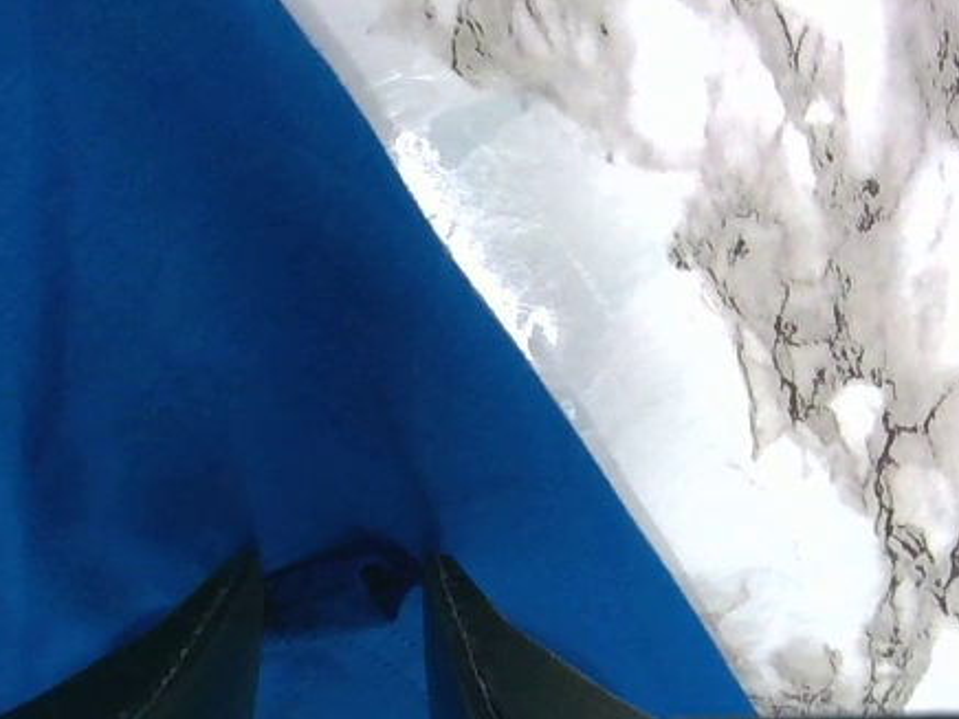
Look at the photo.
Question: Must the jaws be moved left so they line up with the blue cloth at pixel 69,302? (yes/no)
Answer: yes

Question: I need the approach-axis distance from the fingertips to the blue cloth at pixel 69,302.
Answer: approx. 0.014 m

